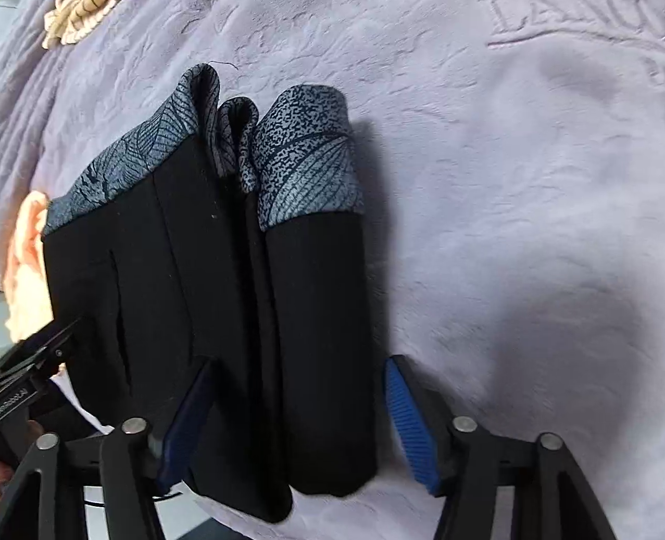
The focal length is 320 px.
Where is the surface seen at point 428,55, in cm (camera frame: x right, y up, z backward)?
(4.4, 9.3, -11.2)

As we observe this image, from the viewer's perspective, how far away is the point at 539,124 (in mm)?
97

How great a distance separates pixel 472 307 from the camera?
11.5 centimetres

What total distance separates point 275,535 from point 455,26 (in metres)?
0.352

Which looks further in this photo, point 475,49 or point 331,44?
point 331,44

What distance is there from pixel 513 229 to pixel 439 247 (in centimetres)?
3.0

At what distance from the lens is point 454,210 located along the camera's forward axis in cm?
11.6

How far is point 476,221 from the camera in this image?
0.112 meters

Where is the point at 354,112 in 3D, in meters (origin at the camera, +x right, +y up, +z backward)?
(0.011, 0.070, -0.131)

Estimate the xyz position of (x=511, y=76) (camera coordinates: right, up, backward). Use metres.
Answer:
(0.075, 0.079, -0.099)

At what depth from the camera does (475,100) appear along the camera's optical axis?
0.108 meters

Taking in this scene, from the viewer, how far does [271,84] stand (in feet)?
0.486

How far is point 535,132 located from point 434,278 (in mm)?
73

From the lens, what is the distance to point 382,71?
0.401 ft

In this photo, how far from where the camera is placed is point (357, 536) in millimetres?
157

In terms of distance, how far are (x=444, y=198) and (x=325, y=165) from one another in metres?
0.047

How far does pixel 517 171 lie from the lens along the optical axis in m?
0.104

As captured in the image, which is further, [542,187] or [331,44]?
[331,44]

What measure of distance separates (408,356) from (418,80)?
117 millimetres

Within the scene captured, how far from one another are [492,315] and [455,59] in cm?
10.6

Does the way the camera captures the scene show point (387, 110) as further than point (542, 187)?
Yes
